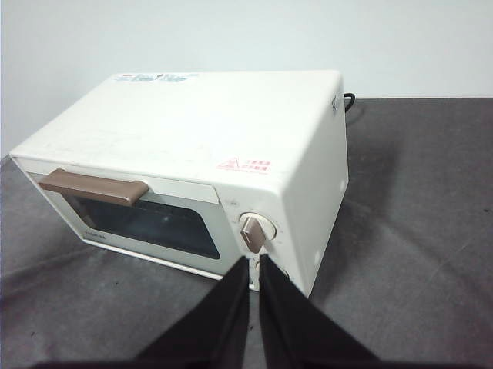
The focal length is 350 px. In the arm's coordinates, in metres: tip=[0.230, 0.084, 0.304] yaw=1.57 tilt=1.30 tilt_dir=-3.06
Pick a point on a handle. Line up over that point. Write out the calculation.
Handle: at (120, 192)
Where the gripper would land: below the image
Offset right in the image ≈ -0.152 m
Offset up in the image ≈ 0.179 m
Image right, in the arm's axes = (cos(yaw), sin(yaw)) = (cos(1.57), sin(1.57)) = (0.001, 1.000)
Image up, in the arm's axes = (-sin(yaw), cos(yaw)) = (-1.000, 0.001)
Move = offset right · image right + offset up · image up = -0.152 · (0.001, 1.000) + 0.179 · (-1.000, 0.001) = (-0.179, -0.152) m
New position = tip + move = (0.230, 0.084) + (-0.179, -0.152) = (0.051, -0.068) m
Length of the move = √((-0.179)² + (-0.152)²) = 0.235 m
Already lined up (within 0.02 m)? 0.235 ≥ 0.02, so no
